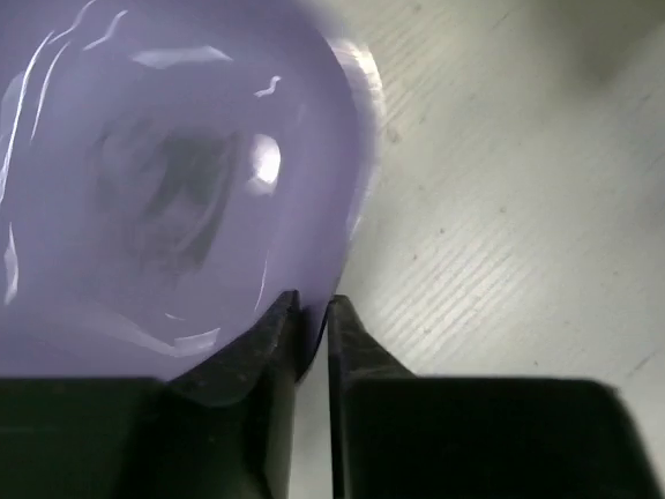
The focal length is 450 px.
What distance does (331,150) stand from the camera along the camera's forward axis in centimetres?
16.2

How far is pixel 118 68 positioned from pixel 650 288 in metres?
0.211

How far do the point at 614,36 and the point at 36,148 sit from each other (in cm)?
21.2

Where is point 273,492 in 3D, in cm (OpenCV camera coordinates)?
(-1.2, 4.8, 8.9)

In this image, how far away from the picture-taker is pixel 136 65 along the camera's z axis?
0.158 m

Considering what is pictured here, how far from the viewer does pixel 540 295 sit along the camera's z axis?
170 millimetres

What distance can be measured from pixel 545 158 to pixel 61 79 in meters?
0.176

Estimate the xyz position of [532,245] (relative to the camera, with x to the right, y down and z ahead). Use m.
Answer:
(0.075, -0.001, 0.169)

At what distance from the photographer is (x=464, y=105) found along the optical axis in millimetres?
165

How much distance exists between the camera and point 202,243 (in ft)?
0.533

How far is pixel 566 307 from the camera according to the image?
0.171 m

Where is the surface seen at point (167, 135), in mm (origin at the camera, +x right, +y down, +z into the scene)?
(-58, -40, 160)

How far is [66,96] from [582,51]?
186mm

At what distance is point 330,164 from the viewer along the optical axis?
0.162 metres

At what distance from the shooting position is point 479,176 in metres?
0.167

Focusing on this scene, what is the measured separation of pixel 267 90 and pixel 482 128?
7.9cm

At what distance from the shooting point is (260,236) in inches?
6.41
